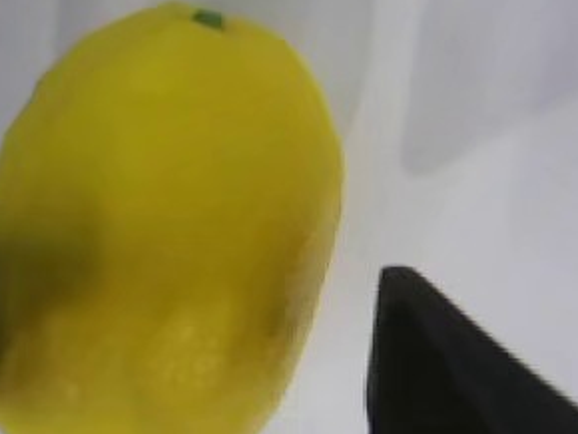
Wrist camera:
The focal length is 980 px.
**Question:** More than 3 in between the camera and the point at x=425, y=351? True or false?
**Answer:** true

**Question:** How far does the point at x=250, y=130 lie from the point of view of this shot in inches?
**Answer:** 4.8 in

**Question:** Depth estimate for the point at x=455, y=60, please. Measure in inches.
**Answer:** 5.7 in

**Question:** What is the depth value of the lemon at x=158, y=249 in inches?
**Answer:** 4.7 in

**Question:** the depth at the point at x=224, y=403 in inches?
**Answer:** 4.9 in

